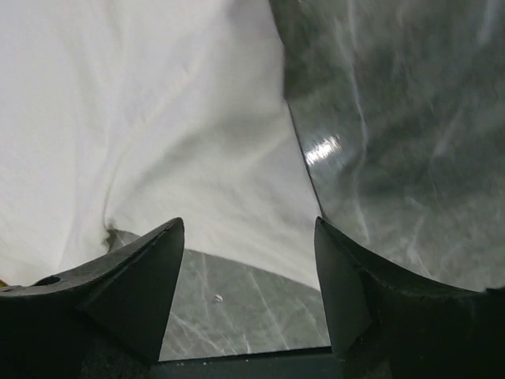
From the hand's current position, the cloth located at (144, 114) is to the left.
The distance between the lens and the cloth located at (144, 114) is 18.5 centimeters.
